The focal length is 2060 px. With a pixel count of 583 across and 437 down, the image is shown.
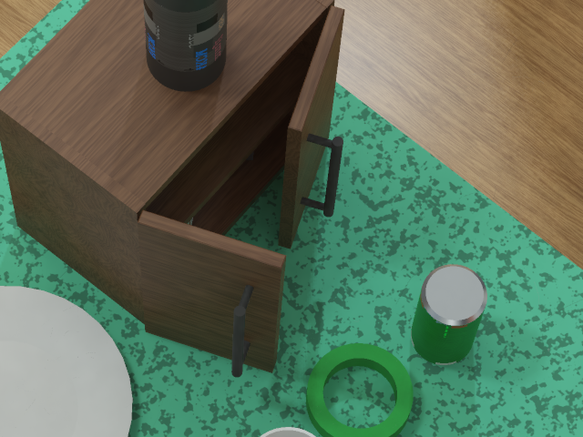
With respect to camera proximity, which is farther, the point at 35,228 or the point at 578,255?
the point at 578,255

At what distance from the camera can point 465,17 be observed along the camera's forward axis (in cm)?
314.5

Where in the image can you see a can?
[448,314]

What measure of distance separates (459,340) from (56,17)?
59.5cm

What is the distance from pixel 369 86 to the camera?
10.139 feet

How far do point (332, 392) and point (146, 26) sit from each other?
1.527 ft

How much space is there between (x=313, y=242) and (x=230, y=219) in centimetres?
9.3

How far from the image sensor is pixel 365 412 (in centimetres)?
212.3

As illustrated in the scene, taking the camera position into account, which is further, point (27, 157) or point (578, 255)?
point (578, 255)

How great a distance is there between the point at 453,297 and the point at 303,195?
209 mm

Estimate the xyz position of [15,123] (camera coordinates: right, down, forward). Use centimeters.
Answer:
(-25.9, -8.9, 193.6)

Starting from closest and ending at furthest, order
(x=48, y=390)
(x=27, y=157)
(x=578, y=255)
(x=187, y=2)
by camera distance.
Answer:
(x=187, y=2), (x=27, y=157), (x=48, y=390), (x=578, y=255)

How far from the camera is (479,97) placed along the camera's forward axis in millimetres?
3090

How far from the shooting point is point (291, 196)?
207.3 centimetres

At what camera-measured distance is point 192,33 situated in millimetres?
1848

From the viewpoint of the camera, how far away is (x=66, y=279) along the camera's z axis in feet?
7.122

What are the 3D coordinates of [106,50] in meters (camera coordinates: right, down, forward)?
(-0.176, -0.160, 1.964)

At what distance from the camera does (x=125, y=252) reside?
201.0 cm
